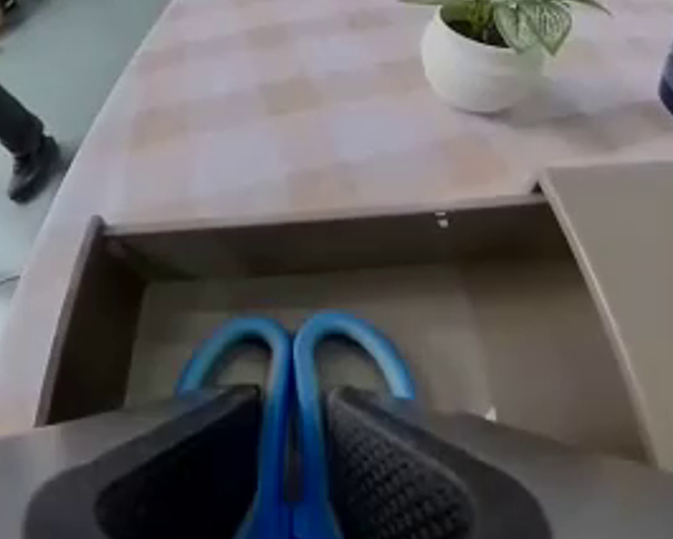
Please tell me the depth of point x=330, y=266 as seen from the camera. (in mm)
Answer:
129 millimetres
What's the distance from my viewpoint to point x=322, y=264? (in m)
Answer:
0.128 metres
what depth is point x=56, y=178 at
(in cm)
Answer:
109.4 centimetres
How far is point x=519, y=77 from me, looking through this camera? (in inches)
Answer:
5.7 inches
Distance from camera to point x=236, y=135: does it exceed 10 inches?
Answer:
no
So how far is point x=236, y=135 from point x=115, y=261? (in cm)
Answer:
8.8 centimetres
